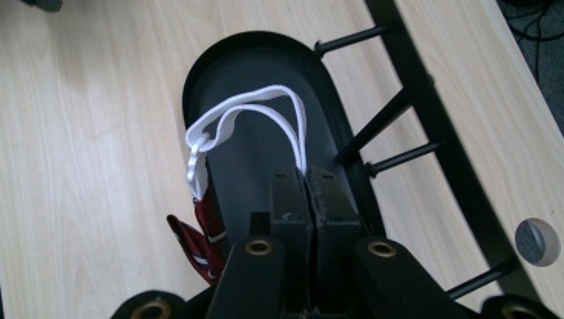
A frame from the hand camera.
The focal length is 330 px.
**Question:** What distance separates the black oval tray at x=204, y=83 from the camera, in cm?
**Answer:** 36.0cm

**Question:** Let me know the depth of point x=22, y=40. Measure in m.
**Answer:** 0.355m

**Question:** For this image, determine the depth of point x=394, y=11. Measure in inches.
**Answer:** 6.7in

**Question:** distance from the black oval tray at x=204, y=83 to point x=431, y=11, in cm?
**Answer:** 28.7cm

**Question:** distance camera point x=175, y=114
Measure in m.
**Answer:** 0.350m

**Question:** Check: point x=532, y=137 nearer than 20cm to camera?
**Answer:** no

